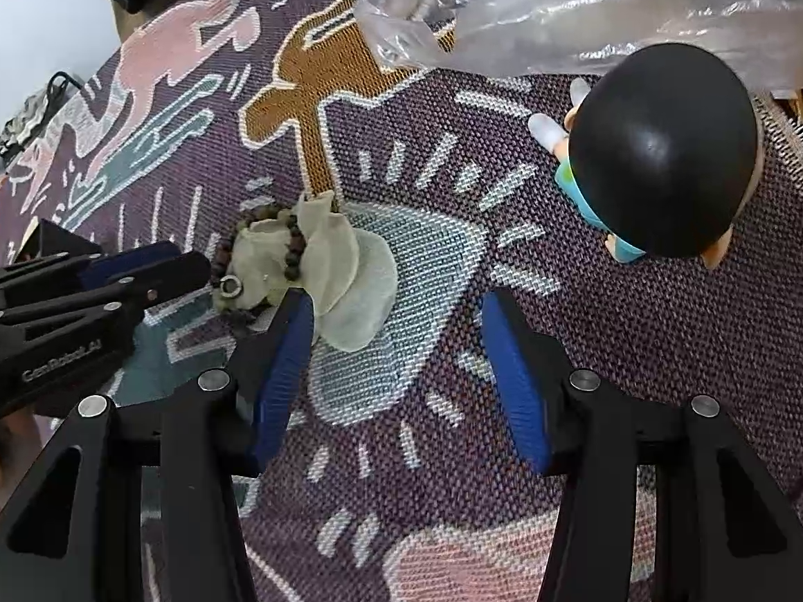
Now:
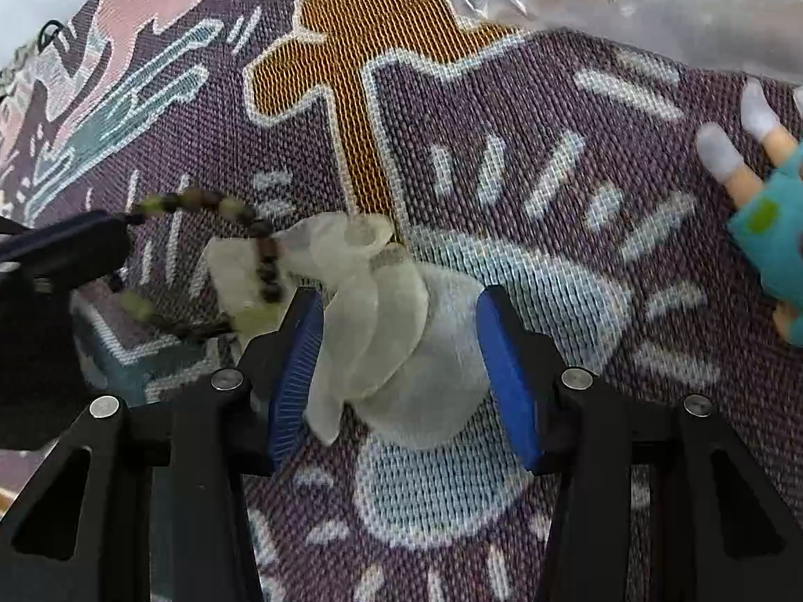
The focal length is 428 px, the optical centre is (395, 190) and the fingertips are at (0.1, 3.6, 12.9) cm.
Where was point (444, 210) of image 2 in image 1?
[365, 190]
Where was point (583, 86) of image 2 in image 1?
[460, 102]
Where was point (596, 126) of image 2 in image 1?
[466, 128]
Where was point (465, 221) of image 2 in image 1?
[378, 195]
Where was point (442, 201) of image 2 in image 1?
[364, 185]
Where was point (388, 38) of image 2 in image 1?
[335, 83]
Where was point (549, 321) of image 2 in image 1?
[430, 253]
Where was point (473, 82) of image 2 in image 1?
[387, 108]
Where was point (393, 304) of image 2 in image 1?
[337, 257]
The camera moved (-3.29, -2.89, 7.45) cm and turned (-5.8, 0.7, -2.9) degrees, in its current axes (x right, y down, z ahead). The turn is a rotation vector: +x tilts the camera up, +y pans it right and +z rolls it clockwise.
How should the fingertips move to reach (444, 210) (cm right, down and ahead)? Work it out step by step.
Same point in image 1: (365, 190)
Lens distortion: small
Corrected for the turn = (365, 190) rotated by (5.8, -0.7, 2.9) degrees = (361, 145)
Shift in x = 361 - 444 = -83 px
Pixels from centre = 361 - 395 = -34 px
Depth = (focal length * move right - pixels from centre * move ahead) / shift = (428 * (-3.29) - (-34) * 7.45) / (-83) = (-1408.12 - (-253.3)) / (-83) = -1154.82 / (-83) = 13.9 cm
Right of the camera = (x - centre x) * depth / focal length = (444 - 395) * 13.9 / 428 = 1.6 cm
Down from the camera = (y - centre y) * depth / focal length = (210 - 190) * 13.9 / 428 = 0.6 cm
From the fingertips = (right, down, depth) - fingertips = (1.6, 0.6, 13.9) - (0.1, 3.6, 12.9) = (1.5, -3.0, 1.0) cm
Would the fingertips close on that exact spot? no
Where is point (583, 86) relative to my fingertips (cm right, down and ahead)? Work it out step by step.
Same point in image 1: (460, 102)
Lens distortion: too large to triangulate
Depth by eye: about 13.9 cm
Right of the camera: about 6.7 cm
Down from the camera: about -3.7 cm
From the fingertips = (right, down, depth) - fingertips = (6.7, -3.7, 13.9) - (0.1, 3.6, 12.9) = (6.6, -7.3, 1.0) cm
Would the fingertips close on that exact spot? no
